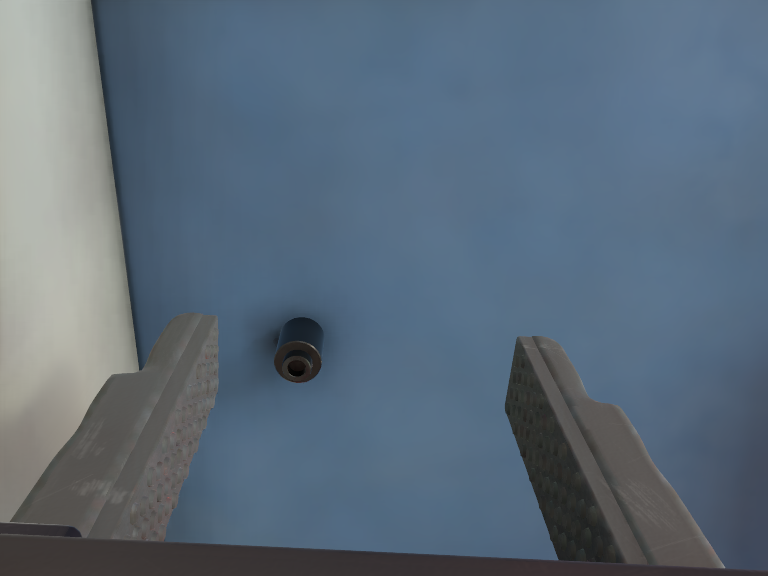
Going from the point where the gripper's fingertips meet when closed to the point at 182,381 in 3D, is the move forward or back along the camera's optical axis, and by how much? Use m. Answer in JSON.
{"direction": "back", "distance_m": 0.034}

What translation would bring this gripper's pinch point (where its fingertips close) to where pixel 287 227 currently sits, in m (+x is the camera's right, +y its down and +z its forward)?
(-0.028, -0.038, 0.067)

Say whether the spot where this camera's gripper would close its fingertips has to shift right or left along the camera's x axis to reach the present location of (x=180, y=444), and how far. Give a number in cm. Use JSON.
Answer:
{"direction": "left", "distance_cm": 3.2}

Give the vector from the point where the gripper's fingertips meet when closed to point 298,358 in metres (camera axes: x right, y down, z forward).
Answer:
(-0.023, 0.005, 0.059)

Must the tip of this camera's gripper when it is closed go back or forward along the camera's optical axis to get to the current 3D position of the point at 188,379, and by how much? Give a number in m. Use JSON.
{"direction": "back", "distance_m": 0.033}

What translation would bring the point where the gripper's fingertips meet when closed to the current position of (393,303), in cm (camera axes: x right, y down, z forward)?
(0.8, -1.2, 7.8)

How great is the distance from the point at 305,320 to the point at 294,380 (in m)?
0.024

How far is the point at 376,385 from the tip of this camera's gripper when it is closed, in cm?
9.2

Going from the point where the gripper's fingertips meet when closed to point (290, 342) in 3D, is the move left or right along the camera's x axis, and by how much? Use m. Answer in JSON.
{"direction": "left", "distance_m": 0.026}

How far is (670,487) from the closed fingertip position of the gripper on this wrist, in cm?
7.4

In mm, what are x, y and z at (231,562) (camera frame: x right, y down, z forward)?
(-16, 28, 71)

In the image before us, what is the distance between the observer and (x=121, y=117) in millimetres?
215

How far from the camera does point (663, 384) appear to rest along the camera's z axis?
257 millimetres

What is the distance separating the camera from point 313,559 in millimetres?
72

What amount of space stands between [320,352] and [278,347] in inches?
0.54

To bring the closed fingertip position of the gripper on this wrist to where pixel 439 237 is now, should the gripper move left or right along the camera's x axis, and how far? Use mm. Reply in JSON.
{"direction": "right", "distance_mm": 23}

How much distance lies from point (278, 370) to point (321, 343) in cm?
1.7

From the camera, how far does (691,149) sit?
224 mm

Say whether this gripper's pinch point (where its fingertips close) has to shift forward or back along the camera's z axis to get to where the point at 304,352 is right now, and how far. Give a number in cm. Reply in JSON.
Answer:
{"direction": "forward", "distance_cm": 6.2}

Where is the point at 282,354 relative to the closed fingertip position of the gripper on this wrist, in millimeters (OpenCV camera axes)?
(-29, 4, 63)
